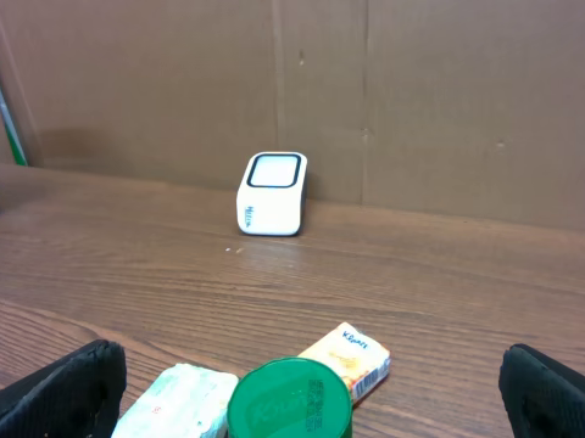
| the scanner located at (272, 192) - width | 4 in. |
